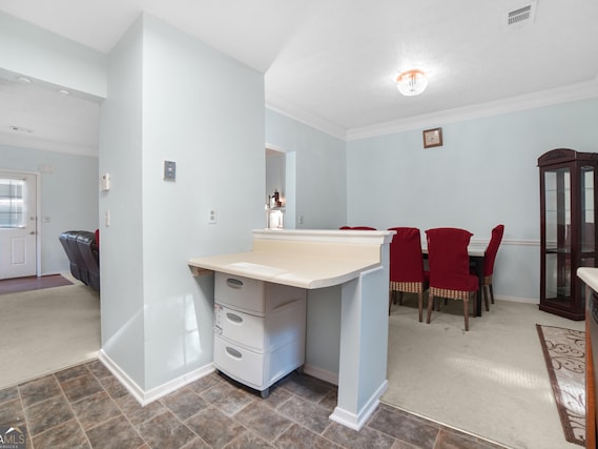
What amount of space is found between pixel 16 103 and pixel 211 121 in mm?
3190

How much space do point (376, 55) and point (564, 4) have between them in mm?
1257

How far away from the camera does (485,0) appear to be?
1926 mm

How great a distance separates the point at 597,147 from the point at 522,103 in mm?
897

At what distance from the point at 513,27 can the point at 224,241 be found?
2707 millimetres

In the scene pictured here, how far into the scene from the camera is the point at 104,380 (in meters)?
1.87

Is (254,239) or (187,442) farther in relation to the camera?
(254,239)

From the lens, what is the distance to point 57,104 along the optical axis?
11.4 feet

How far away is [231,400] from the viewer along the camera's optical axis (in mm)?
1688

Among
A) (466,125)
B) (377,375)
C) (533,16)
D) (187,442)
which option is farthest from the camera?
(466,125)

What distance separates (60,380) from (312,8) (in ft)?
9.54

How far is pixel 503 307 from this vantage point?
3413mm

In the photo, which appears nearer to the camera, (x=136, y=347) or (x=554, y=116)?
(x=136, y=347)

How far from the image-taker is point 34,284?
14.7 ft

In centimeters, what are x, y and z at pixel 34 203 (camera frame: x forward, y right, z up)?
(506, -468, 37)

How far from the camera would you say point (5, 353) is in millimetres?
2183

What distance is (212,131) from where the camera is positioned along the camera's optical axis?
206 cm

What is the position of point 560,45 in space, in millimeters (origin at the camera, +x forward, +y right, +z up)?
(2489, 2214, 1512)

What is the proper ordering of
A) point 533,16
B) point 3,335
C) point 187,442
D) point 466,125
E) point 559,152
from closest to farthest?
point 187,442, point 533,16, point 3,335, point 559,152, point 466,125

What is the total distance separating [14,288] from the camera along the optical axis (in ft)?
13.7

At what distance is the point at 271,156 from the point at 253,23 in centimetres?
309

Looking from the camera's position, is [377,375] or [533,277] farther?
[533,277]

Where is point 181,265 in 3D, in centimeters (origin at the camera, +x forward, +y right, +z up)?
(188, -77, -27)
